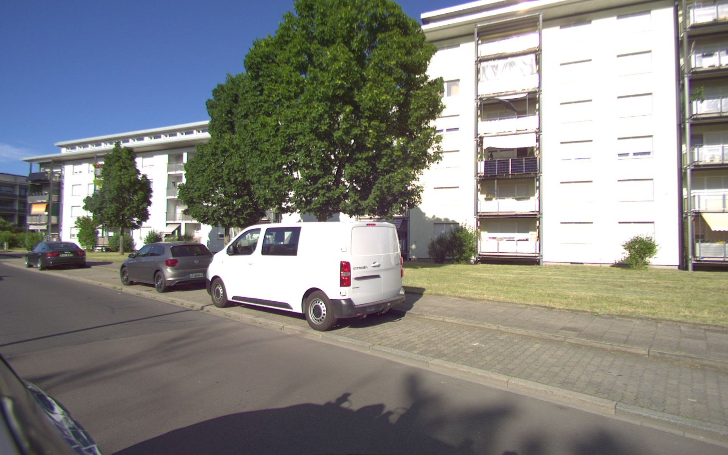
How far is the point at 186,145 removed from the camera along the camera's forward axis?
137 ft

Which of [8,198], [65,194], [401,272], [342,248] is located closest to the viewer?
[342,248]

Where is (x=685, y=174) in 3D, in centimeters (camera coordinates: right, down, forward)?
(2082, -320, 2410)

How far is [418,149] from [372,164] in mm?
2100

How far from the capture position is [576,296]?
876 cm

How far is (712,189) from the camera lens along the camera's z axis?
23.7m

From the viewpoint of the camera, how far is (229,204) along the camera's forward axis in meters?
22.4

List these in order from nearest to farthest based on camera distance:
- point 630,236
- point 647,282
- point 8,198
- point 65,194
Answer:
point 647,282 < point 630,236 < point 65,194 < point 8,198

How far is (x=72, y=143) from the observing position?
51.5m

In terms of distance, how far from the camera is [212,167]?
72.6ft

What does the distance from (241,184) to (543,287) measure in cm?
1748

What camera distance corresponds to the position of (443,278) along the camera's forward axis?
1362 centimetres

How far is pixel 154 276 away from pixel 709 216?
28.6 metres

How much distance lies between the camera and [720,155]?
23428 millimetres

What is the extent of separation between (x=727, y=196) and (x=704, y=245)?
2957mm

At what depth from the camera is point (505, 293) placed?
30.5 feet

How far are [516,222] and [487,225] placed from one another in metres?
2.06

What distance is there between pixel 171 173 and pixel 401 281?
141ft

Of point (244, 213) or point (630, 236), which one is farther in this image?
point (630, 236)

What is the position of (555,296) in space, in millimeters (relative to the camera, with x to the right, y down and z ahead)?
(4544, 1584, 8731)

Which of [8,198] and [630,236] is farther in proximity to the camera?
[8,198]

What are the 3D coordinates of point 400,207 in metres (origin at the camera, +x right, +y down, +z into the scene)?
(1.62, -0.68, 14.55)

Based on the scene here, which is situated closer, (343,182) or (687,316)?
(687,316)
